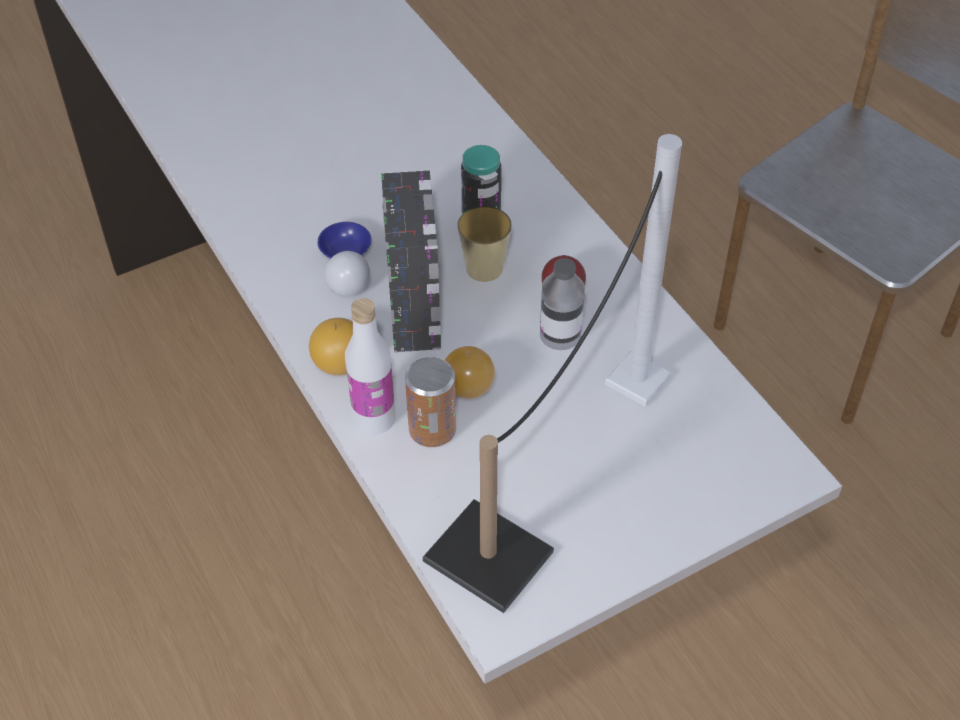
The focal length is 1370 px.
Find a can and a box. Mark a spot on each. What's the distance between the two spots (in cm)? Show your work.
Can: at (431, 402), depth ≈ 180.4 cm
Box: at (412, 260), depth ≈ 185.2 cm
Offset in the image plane ≈ 19.2 cm
Depth offset = 185.2 - 180.4 = 4.8 cm
Total distance = √(offset in the image plane² + depth offset²) = √(19.2² + 4.8²) = 19.8 cm
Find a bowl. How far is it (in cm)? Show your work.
Location: (344, 239)
Edges: (317, 242), (371, 237)
Span in pixels = √((371 - 317)² + (242 - 237)²) = 54 px
Physical span ≈ 8.3 cm
Distance = focal length · physical span / span in pixels = 1370 · 8.3 / 54 = 210.6 cm
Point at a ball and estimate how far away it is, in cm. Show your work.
Location: (347, 273)
Edges: (325, 273), (369, 273)
Span in pixels = 369 - 325 = 44 px
Physical span ≈ 6.5 cm
Distance = focal length · physical span / span in pixels = 1370 · 6.5 / 44 = 202.4 cm
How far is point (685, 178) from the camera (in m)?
3.610
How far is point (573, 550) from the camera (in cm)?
177.9
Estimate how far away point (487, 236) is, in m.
2.092
